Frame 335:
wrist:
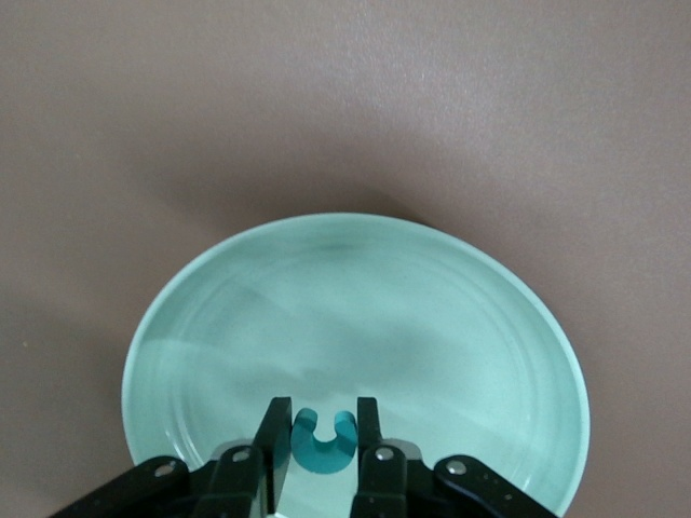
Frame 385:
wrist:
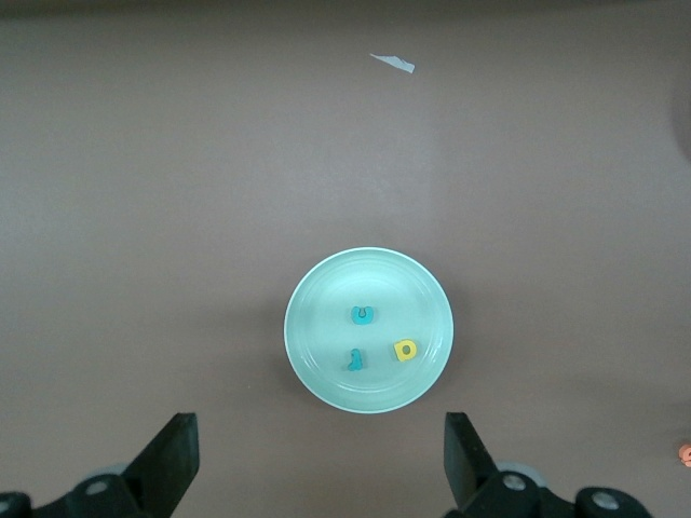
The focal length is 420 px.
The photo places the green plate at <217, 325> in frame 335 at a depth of 0.19m.
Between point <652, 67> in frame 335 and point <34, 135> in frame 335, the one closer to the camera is point <652, 67> in frame 335.
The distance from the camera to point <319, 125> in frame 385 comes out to 0.50m.
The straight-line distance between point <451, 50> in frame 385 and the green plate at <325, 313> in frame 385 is 0.35m.
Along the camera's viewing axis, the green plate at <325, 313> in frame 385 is 0.51m out.
